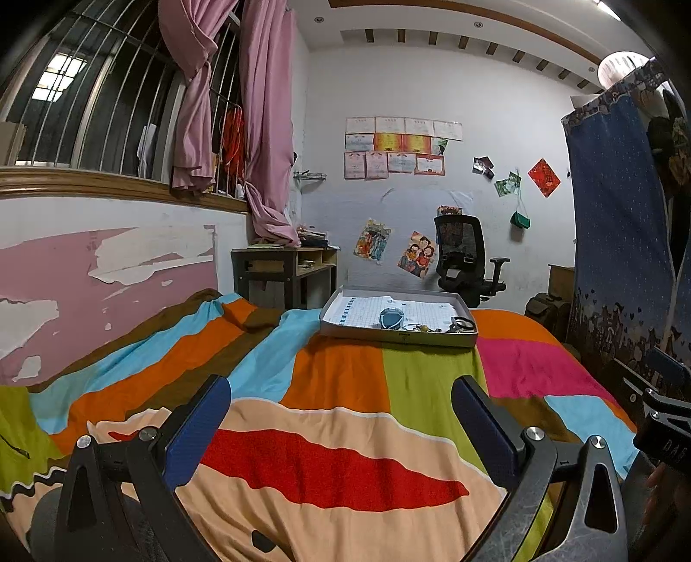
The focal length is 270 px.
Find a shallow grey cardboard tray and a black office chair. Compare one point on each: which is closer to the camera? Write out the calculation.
Shallow grey cardboard tray: at (397, 336), depth ~ 52.9 cm
Black office chair: at (467, 259), depth ~ 174.0 cm
Depths: 52.9 < 174.0
Closer to the camera: shallow grey cardboard tray
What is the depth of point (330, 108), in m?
2.194
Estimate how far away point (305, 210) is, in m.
2.457
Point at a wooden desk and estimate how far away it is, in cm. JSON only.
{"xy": [284, 268], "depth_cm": 135.9}
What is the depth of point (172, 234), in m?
0.912
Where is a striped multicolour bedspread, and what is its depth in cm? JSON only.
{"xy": [345, 376], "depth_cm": 47.1}
